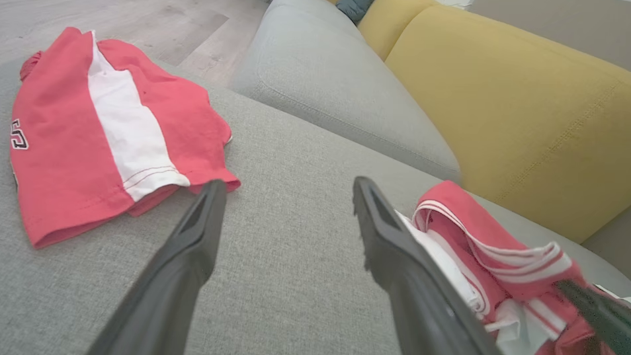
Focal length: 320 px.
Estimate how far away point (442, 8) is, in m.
1.39
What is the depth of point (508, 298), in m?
0.26
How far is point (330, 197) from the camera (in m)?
0.33
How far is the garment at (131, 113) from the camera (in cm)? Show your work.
True size ≈ 15.2 cm
Edge pixels: (10, 150), (206, 92)
Size in the image = √((206 − 10)² + (150 − 92)²) = 204 px
Distance = focal length × true size ÷ size in the image = 320 × 15.2 ÷ 204 = 23.8 cm
